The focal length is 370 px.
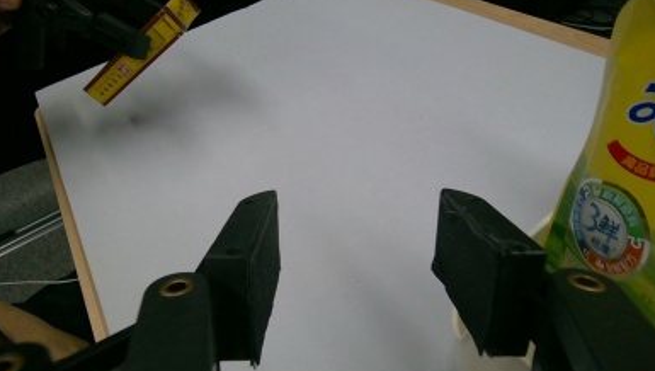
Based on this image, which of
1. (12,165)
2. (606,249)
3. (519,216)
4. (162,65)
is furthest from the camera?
(12,165)

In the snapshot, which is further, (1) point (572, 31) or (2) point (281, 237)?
(1) point (572, 31)

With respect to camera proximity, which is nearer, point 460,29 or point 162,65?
point 460,29

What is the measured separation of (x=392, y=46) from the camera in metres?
0.448

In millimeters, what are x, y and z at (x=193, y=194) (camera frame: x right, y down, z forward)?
(-118, 8, 325)

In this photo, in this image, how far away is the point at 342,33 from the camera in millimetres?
487

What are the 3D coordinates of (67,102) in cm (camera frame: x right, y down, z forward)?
(-32.2, -10.2, 45.6)

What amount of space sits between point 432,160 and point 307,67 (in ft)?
0.681

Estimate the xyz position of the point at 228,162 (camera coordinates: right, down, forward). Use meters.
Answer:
(-0.092, -0.021, 0.347)

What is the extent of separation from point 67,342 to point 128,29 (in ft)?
0.857

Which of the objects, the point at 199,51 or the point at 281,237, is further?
the point at 199,51

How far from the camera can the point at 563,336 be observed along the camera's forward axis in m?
0.060

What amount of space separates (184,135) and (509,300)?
0.370 meters

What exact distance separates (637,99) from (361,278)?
175 millimetres

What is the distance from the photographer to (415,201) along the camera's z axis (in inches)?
11.34

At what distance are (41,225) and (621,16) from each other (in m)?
1.561

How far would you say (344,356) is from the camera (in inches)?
8.57

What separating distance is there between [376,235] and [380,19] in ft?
1.135

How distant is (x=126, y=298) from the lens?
0.264 meters

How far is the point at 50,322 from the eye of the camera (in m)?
0.347

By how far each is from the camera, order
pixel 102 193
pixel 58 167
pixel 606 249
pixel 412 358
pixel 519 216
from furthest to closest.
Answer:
pixel 58 167
pixel 102 193
pixel 519 216
pixel 412 358
pixel 606 249

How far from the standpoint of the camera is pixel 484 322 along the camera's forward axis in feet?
0.246

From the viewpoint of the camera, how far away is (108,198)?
336 mm
